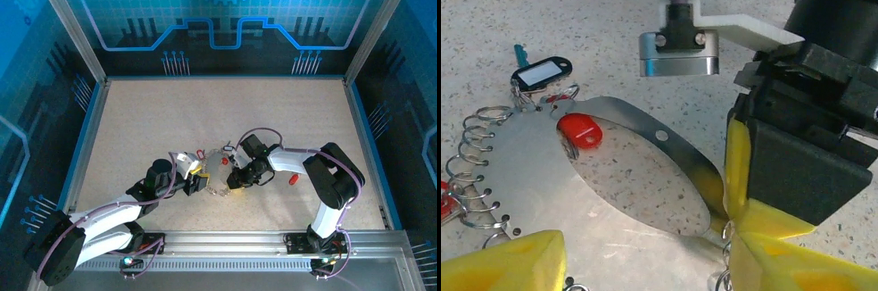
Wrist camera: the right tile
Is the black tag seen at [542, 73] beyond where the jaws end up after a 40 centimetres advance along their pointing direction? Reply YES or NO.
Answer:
NO
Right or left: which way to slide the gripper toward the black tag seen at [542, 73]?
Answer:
left
